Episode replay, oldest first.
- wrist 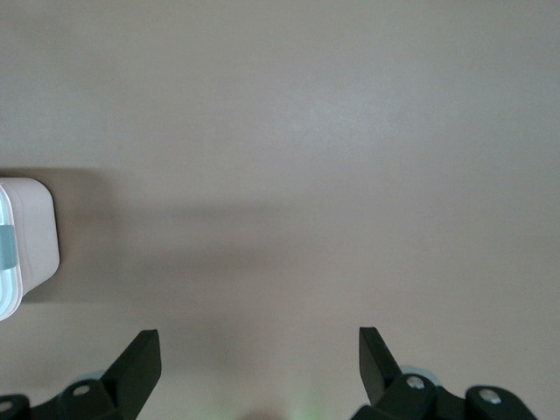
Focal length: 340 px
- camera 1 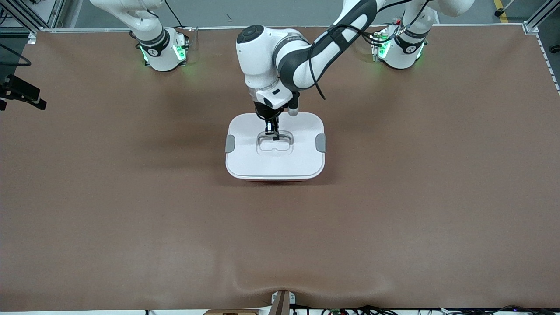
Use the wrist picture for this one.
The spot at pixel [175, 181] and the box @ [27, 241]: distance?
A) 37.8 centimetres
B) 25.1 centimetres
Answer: B)
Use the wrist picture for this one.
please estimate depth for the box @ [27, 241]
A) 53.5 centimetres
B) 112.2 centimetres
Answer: A)
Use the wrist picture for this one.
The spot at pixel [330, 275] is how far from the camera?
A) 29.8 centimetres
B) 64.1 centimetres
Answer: B)
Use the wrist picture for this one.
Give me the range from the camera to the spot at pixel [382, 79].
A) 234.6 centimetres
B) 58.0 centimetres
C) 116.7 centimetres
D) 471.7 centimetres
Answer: B)
